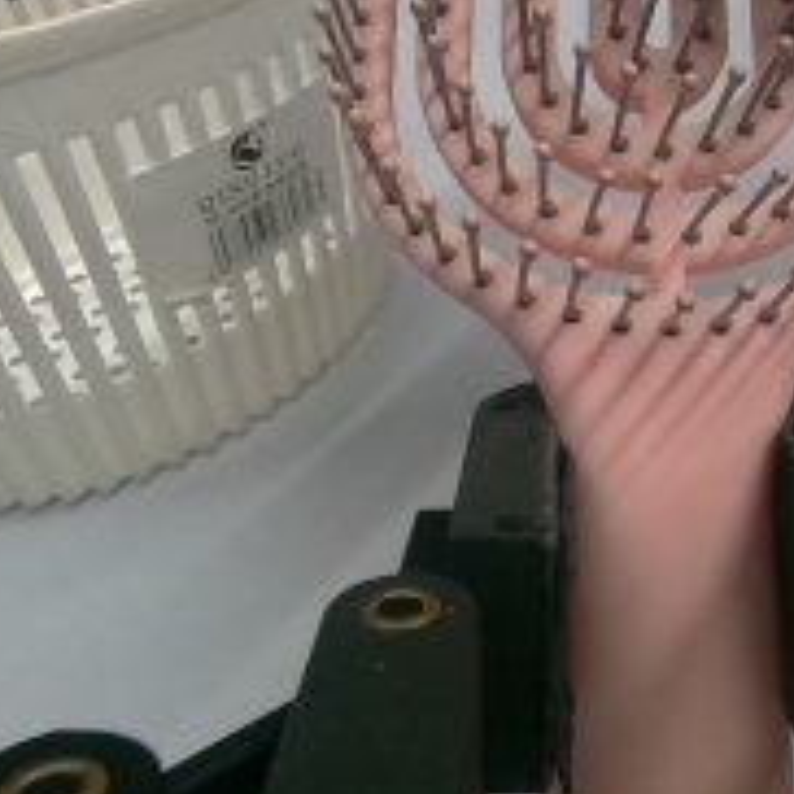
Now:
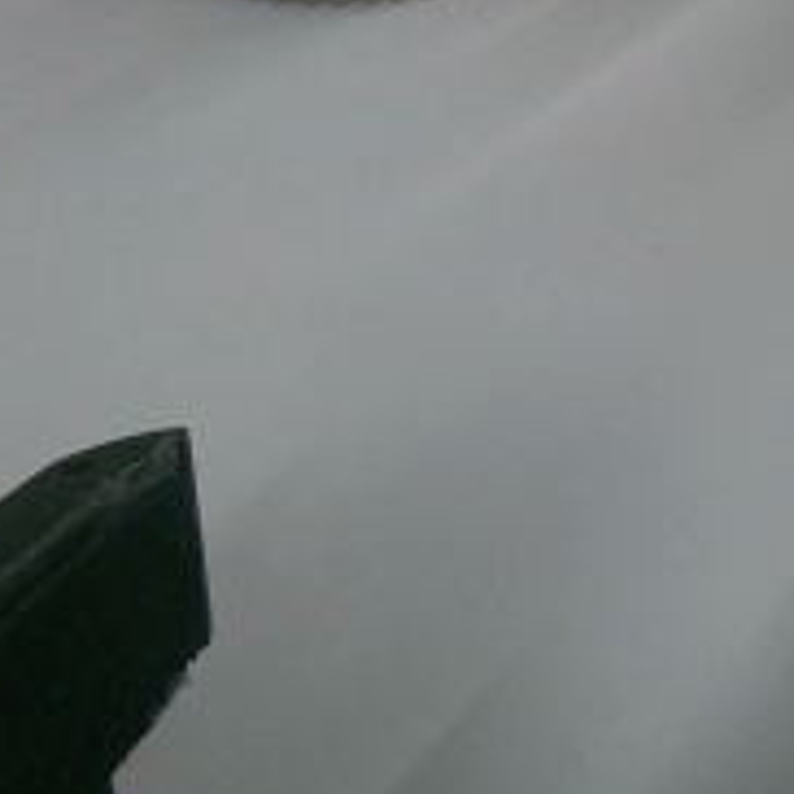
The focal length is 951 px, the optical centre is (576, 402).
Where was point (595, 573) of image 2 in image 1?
out of view
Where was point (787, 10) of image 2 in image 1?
hidden
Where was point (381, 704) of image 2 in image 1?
out of view
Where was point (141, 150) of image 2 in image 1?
out of view
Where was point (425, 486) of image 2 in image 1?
out of view
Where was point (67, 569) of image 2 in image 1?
on the gripper
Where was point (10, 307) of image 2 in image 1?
out of view
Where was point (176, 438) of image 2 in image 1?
on the gripper
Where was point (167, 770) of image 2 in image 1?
out of view
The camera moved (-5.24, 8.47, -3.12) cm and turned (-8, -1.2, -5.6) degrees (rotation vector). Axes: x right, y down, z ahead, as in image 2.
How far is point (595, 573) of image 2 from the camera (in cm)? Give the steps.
Match in image 1: out of view, so can't triangulate
Depth ~ 15.0 cm
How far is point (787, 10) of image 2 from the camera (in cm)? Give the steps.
Match in image 1: hidden, so can't triangulate
Depth ~ 25.3 cm
